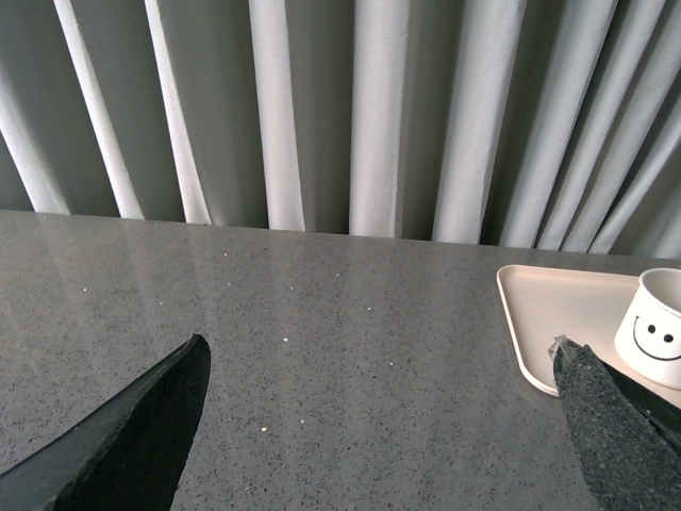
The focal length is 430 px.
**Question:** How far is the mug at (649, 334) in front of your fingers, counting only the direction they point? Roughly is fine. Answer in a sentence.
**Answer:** The approach-axis offset between the TCP and the mug at (649, 334) is 24 centimetres.

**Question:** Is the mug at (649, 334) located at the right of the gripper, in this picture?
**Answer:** Yep.

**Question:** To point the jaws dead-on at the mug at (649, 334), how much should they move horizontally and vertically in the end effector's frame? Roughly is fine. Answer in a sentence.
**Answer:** Aligning the claw with the mug at (649, 334) in the gripper's own frame takes 29 centimetres right and 19 centimetres down.

